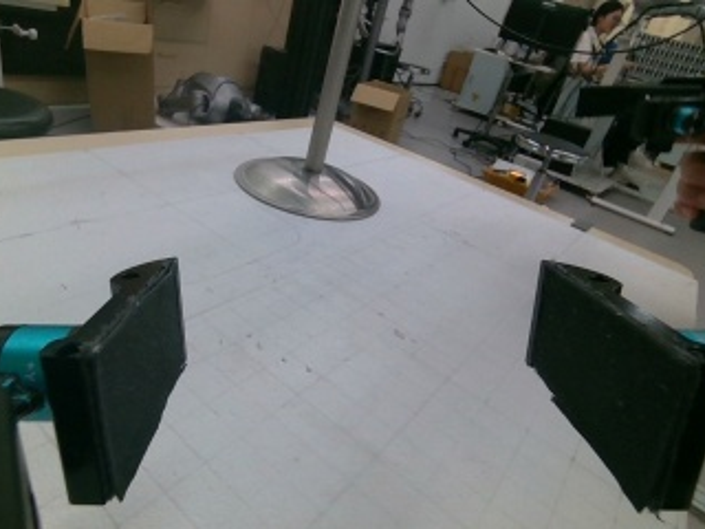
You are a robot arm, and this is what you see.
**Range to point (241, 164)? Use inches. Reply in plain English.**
Maybe 19.0 inches.

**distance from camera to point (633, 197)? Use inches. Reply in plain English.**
Somewhere near 142.0 inches.

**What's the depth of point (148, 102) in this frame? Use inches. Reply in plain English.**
Roughly 84.3 inches.

